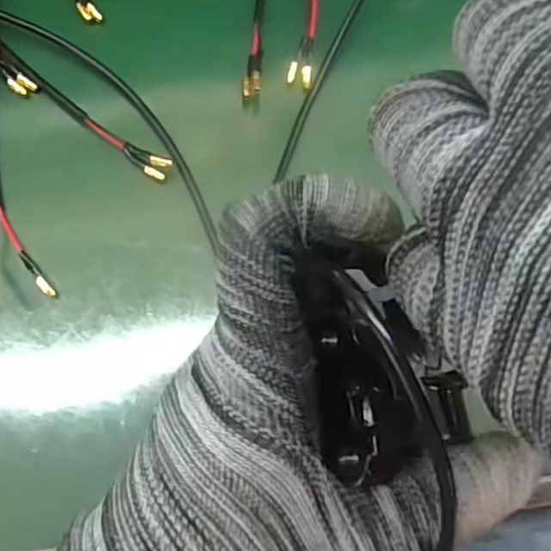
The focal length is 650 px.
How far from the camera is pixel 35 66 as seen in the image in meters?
0.28

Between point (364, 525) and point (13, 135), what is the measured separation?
0.677 feet

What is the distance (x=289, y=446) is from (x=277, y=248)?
0.165ft

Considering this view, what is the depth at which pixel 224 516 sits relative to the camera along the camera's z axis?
0.538ft

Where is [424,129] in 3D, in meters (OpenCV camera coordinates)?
(0.028, -0.027, 0.121)

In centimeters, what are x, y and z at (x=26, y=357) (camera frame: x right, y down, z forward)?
(-9.5, 3.1, 24.6)

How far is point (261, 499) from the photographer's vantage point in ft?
0.54

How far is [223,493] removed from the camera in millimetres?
165

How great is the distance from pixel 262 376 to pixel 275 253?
32 millimetres

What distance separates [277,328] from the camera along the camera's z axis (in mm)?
167

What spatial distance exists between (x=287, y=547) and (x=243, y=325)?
0.06 metres

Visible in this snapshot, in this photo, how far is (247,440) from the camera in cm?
16.6

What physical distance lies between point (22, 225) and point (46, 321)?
0.04 m

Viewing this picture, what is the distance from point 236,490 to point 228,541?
1.2cm

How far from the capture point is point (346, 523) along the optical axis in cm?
16.6

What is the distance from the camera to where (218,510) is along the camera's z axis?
0.17m

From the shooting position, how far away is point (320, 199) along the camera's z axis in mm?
165

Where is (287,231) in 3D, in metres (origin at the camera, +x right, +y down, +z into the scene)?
(0.003, -0.011, 0.165)
